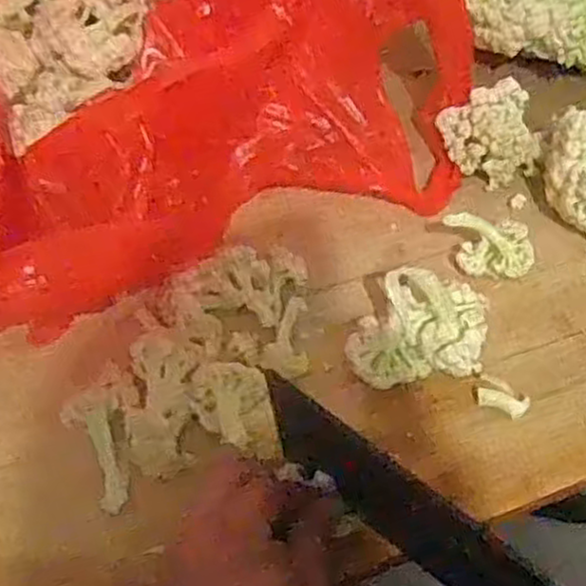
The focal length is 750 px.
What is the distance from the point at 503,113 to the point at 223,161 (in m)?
0.22

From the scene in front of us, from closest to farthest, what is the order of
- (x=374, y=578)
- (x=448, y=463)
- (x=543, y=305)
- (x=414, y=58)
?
(x=374, y=578) < (x=448, y=463) < (x=543, y=305) < (x=414, y=58)

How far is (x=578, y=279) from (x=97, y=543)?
1.190 ft

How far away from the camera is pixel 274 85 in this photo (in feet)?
1.81

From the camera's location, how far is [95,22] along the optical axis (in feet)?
1.83

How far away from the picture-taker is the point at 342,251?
0.56 meters

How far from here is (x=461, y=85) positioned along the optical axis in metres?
0.60

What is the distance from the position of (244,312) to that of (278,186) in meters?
0.12

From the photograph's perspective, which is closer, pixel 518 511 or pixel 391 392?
pixel 518 511

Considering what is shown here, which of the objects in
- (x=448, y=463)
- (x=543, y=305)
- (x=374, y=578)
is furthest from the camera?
(x=543, y=305)

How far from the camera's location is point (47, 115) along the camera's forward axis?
1.637 ft

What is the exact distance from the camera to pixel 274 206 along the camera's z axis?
0.58 m

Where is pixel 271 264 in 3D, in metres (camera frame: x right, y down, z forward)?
(-0.013, -0.019, 0.530)

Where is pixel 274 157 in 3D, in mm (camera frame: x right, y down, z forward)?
(-12, -99, 569)

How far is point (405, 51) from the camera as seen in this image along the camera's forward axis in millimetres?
571

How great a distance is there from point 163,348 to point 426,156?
256 mm

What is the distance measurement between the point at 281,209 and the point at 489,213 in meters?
0.16

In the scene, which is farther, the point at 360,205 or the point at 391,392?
the point at 360,205

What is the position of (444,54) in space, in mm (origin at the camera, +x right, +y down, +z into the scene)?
(119, -185, 583)

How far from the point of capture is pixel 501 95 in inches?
23.42

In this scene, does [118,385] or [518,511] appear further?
[118,385]

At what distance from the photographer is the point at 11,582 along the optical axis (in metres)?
0.42

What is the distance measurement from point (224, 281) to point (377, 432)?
14.8 cm
